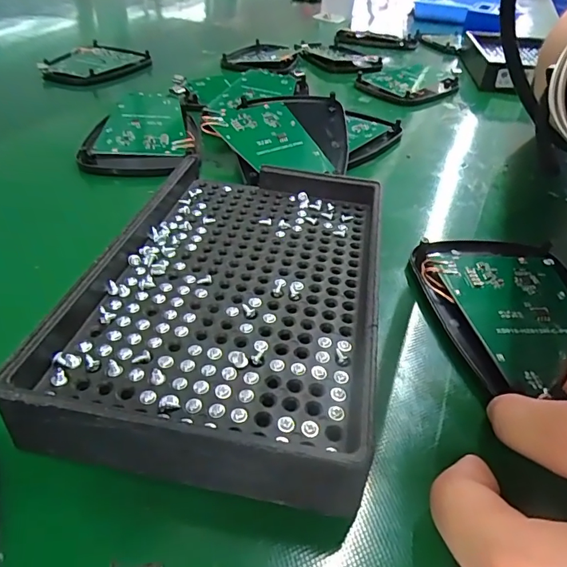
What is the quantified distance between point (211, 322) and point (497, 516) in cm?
9.0

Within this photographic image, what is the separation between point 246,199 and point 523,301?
4.69 inches

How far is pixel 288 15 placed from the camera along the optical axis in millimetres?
809

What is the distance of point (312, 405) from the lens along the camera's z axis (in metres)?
0.118

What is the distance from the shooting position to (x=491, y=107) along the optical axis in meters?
0.410

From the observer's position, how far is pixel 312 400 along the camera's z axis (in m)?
0.119

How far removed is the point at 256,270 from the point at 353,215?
0.058 metres

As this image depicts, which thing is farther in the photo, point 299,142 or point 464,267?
point 299,142

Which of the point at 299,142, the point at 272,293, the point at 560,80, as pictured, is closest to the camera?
the point at 272,293

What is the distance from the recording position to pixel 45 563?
96 mm

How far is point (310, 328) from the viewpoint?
140 mm

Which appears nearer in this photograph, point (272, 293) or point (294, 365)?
point (294, 365)

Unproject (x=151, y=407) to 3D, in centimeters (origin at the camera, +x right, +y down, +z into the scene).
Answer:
(-3.4, 3.2, 11.4)

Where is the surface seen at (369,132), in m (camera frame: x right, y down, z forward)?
(0.057, -0.100, 0.295)

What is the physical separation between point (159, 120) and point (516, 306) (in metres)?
0.227

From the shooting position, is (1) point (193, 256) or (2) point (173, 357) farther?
(1) point (193, 256)

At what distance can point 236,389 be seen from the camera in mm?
120

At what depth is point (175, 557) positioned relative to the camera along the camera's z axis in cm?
10.0

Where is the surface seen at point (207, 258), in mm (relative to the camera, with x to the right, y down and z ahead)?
(-28, -9, 164)

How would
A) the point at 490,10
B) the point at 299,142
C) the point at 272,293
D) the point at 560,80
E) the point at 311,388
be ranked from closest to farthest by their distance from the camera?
the point at 311,388 → the point at 272,293 → the point at 560,80 → the point at 299,142 → the point at 490,10

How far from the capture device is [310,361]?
12.9 cm

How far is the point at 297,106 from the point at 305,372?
0.664 ft

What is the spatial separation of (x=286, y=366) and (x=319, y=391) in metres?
0.012
